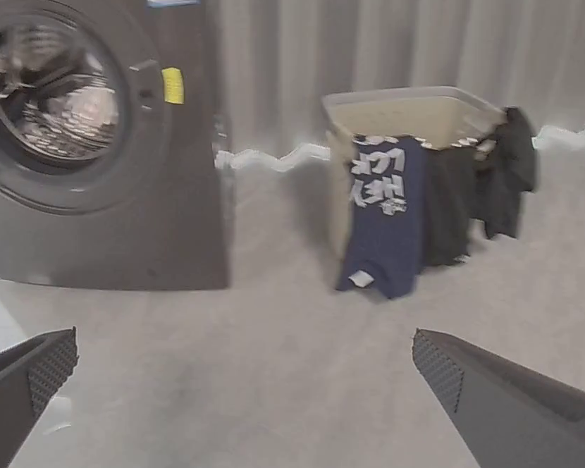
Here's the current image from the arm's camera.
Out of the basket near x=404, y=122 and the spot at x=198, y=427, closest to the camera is the spot at x=198, y=427.
